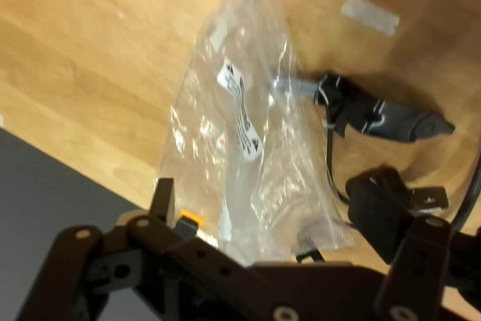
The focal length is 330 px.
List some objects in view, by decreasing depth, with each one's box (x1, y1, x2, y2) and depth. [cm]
- clear plastic bag: [159, 0, 352, 265]; 32.8 cm
- black cable: [325, 104, 350, 205]; 31.9 cm
- black handled tool: [293, 72, 455, 143]; 26.9 cm

